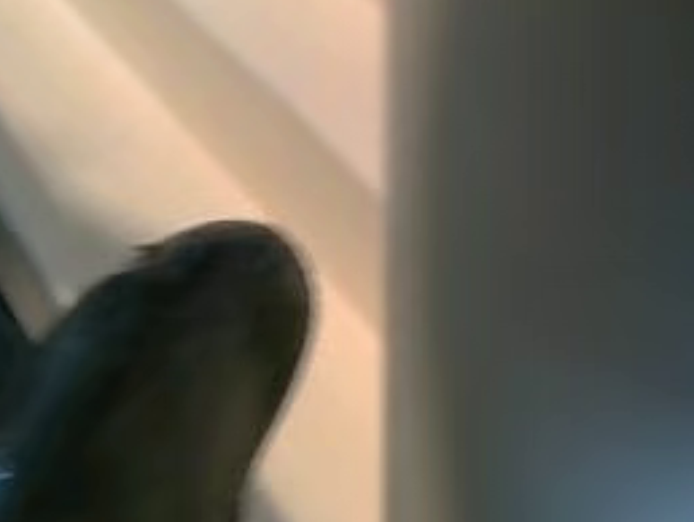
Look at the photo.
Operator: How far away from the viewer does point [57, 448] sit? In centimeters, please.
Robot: 6.9
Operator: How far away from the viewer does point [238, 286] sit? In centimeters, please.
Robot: 8.8
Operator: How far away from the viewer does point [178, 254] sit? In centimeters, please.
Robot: 9.0
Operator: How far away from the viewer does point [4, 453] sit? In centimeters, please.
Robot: 6.9
